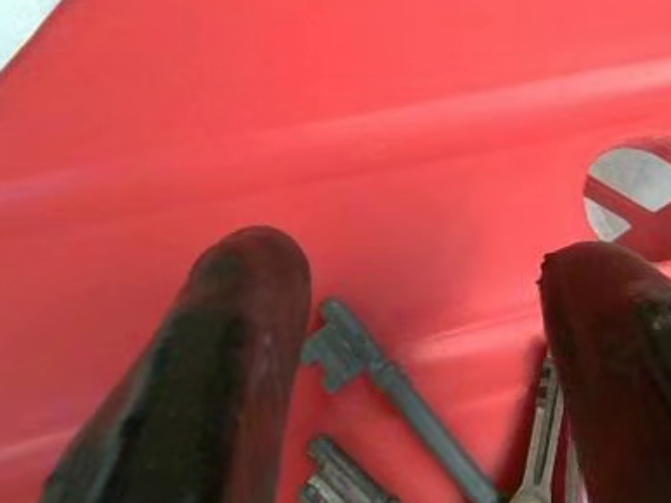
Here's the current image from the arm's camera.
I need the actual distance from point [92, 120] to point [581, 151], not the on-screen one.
Just about 9.6 centimeters.
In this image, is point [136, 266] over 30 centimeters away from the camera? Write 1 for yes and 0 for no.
0
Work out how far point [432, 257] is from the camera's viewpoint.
Maybe 13.1 centimeters.
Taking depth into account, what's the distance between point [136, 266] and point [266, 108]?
Looks like 3.9 centimeters.
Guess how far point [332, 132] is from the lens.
It's roughly 13.7 centimeters from the lens.
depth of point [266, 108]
About 13.7 centimeters.
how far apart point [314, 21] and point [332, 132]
That's roughly 2.4 centimeters.
